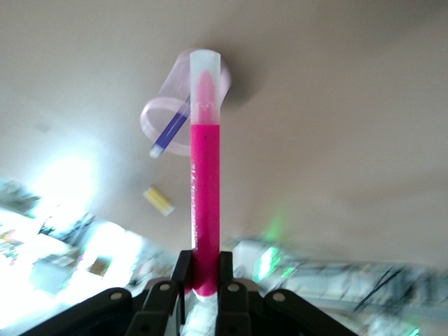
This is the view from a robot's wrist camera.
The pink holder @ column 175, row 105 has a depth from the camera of 31.6 centimeters.
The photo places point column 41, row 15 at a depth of 36.7 centimeters.
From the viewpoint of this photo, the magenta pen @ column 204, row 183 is 13.9 centimeters away.
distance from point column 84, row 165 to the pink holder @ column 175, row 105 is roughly 59.4 centimeters
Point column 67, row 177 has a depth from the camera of 93.1 centimeters.
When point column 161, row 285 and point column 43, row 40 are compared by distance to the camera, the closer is point column 161, row 285.
